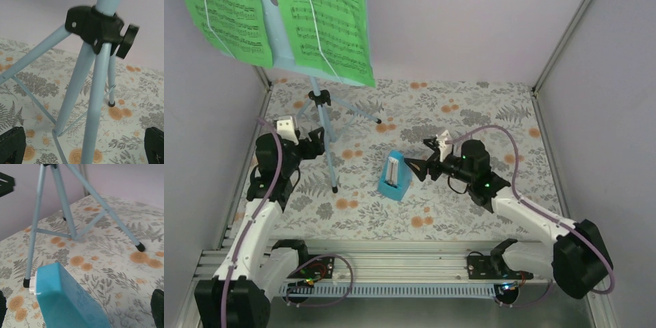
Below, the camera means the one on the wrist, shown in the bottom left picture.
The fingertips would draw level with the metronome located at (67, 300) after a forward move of 0.029 m.
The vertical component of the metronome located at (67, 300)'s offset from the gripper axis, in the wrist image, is 0.031 m down.
